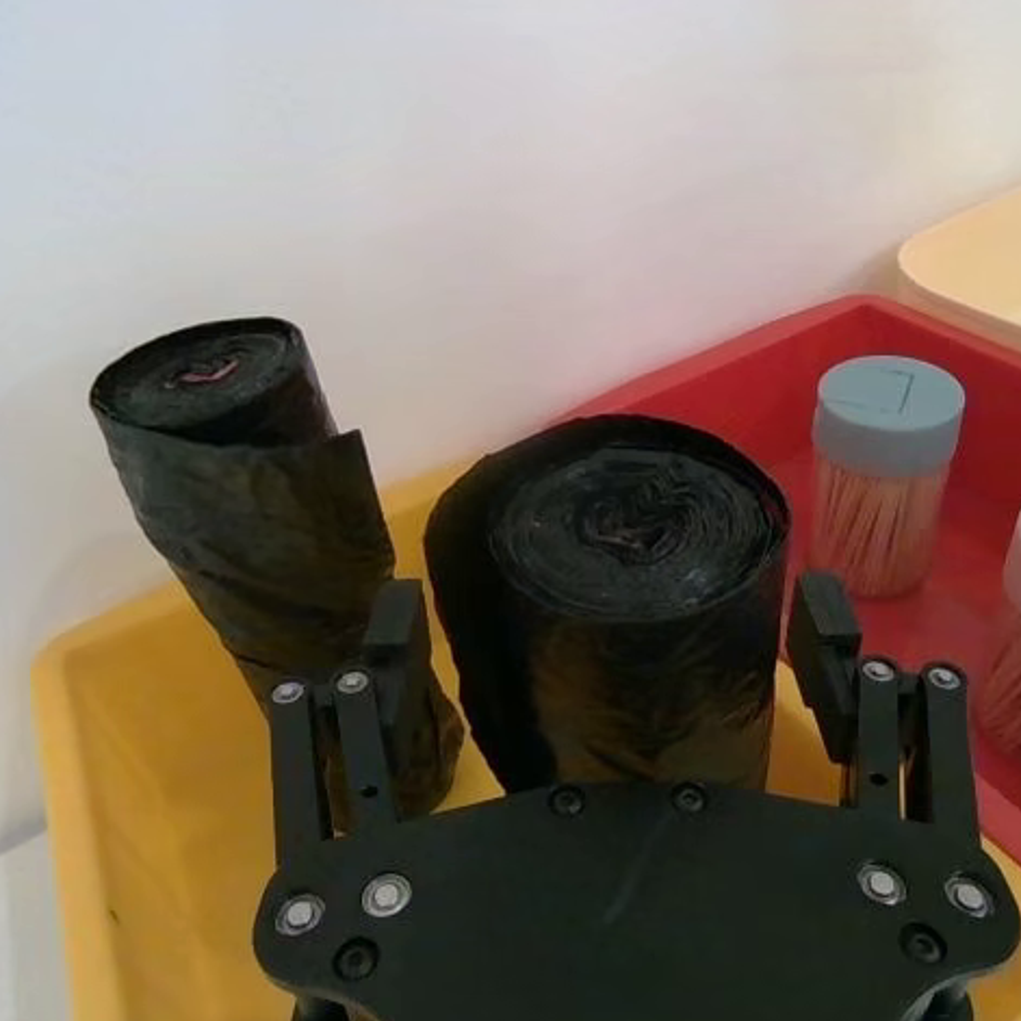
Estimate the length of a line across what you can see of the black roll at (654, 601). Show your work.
Real size ≈ 5.4 cm
Opposite edges: (437, 605), (782, 599)
Apparent size = √((782 − 437)² + (605 − 599)²) = 345 px
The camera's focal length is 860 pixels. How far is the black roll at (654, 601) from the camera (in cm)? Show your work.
Depth = focal length × real size / apparent size = 860 × 5.4 / 345 = 13.5 cm
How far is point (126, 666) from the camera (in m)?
0.27
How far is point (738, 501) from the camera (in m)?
0.13
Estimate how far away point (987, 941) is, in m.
0.09
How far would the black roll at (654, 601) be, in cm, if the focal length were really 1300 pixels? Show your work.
Depth = focal length × real size / apparent size = 1300 × 5.4 / 345 = 20.3 cm
